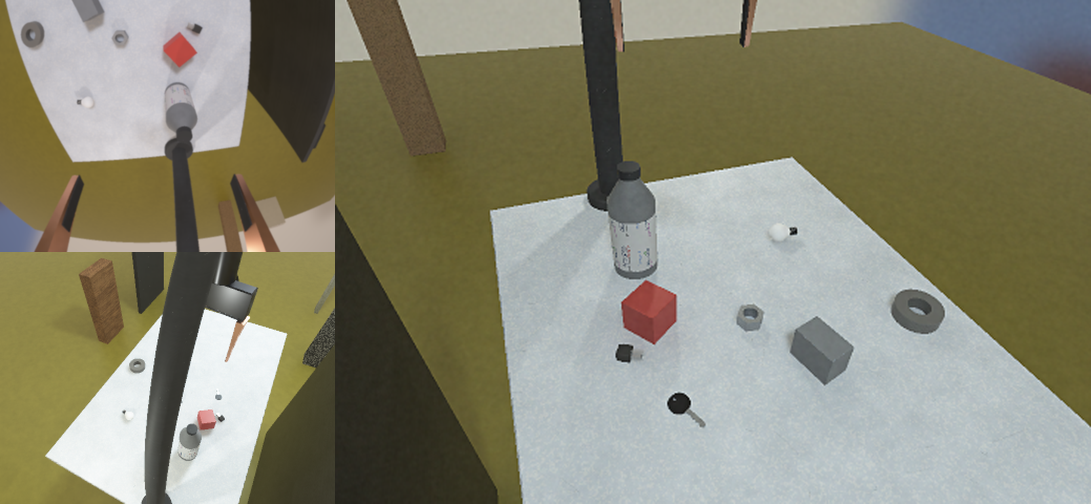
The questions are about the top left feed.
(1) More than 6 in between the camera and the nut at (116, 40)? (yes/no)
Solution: yes
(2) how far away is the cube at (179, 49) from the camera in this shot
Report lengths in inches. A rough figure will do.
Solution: Depth: 14 in.
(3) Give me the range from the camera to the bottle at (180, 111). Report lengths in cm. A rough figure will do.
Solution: Maybe 35 cm.
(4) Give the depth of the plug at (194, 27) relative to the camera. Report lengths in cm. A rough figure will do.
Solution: About 35 cm from the camera.
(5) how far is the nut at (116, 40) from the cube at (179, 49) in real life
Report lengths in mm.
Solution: Somewhere around 141 mm.
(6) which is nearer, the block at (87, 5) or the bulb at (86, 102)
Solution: The block, it seems.
